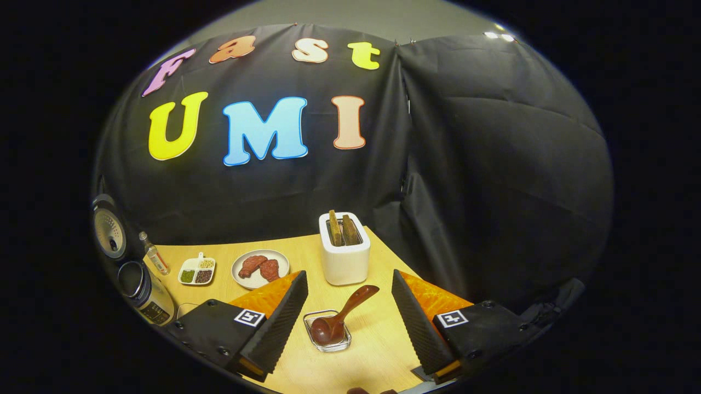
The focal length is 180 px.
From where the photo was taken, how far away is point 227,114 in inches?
18.23

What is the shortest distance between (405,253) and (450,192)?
46.5 centimetres

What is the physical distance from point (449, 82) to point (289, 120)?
809 millimetres

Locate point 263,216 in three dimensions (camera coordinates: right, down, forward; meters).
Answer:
(-0.378, 0.078, 0.677)

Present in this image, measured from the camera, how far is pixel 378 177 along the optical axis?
0.911 meters

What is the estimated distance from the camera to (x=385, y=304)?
36.8 centimetres

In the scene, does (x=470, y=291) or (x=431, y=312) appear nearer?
(x=431, y=312)

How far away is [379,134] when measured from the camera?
2.779 feet

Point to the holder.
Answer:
(334, 348)

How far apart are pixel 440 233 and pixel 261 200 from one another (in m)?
0.865

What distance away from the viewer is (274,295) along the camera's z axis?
0.299 feet

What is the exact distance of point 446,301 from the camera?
0.080m

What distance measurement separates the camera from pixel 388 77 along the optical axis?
781mm

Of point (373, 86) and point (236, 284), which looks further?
point (373, 86)

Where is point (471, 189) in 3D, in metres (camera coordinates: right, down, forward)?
(0.537, -0.058, 0.656)

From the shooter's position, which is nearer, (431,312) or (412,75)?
(431,312)

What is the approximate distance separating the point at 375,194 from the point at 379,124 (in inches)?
16.93

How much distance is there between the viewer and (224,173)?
0.539 m
